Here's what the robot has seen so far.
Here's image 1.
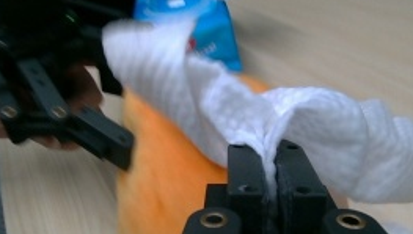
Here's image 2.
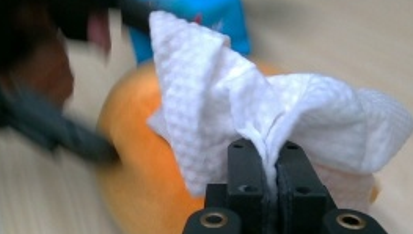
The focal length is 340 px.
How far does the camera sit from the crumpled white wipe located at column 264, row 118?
About 10.2cm

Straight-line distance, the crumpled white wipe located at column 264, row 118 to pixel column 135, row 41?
About 24.3cm

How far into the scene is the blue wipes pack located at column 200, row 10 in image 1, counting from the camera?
About 37.8cm

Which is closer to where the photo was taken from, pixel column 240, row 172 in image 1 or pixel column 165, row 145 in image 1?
Pixel column 240, row 172 in image 1

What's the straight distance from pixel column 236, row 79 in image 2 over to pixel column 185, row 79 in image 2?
About 1.6cm

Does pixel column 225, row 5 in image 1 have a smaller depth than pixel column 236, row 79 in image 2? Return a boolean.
False

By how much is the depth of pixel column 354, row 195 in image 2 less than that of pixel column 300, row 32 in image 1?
32.2cm

